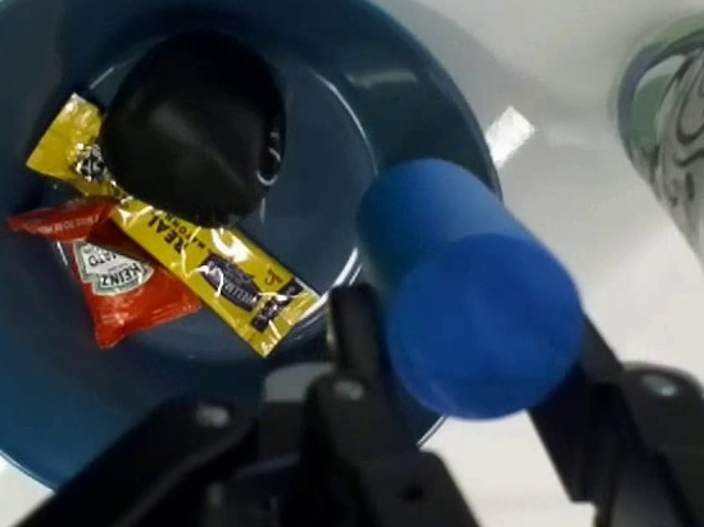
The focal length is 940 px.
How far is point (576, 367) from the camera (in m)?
0.139
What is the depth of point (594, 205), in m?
0.328
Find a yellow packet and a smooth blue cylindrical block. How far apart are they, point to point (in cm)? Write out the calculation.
Yellow packet: at (212, 258), depth ~ 32.3 cm
Smooth blue cylindrical block: at (480, 300), depth ~ 14.4 cm
Difference across the image ~ 5.5 cm
Depth difference = 32.3 - 14.4 = 17.9 cm
Straight-line distance = sqrt(difference across the image**2 + depth difference**2) = sqrt(5.5**2 + 17.9**2) = 18.7 cm
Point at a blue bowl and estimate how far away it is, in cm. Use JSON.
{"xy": [48, 393], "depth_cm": 30.6}
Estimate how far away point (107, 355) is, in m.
0.332
